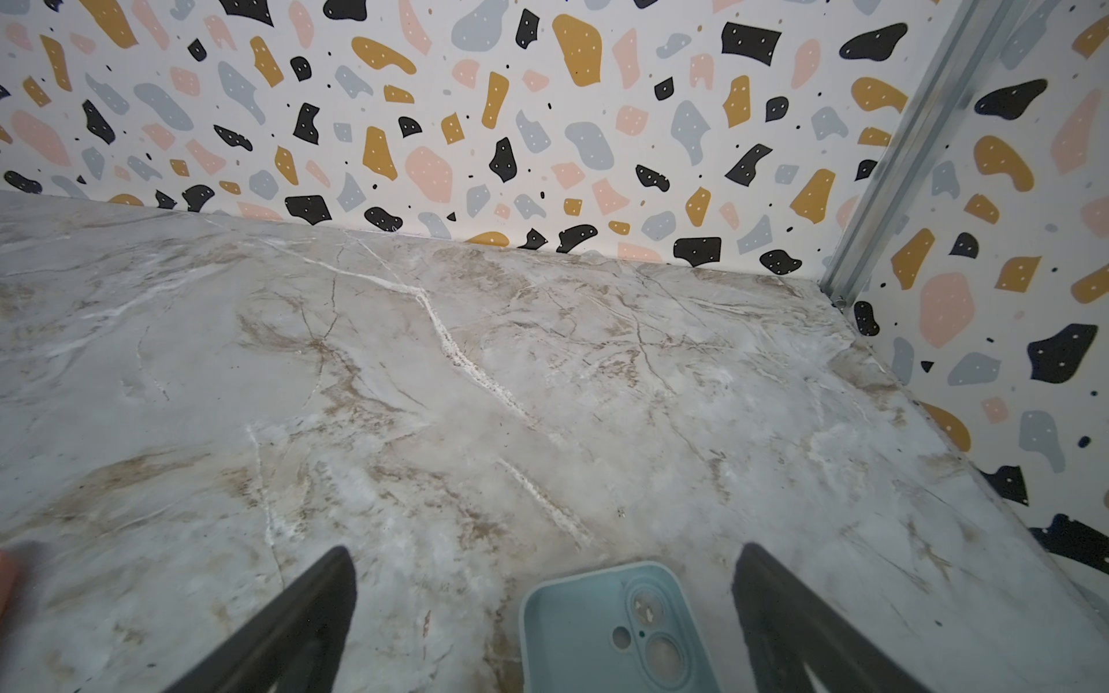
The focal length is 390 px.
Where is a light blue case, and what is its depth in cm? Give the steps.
Pixel: (595, 612)
Edges: (519, 627), (696, 627)
Size in the image = 696 - 519 = 177 px
Actual size: about 7.4 cm
Depth = focal length * actual size / size in the image = 390 * 7.4 / 177 = 16.3 cm
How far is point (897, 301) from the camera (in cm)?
39.8
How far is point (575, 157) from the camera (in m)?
0.436
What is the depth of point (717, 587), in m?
0.187
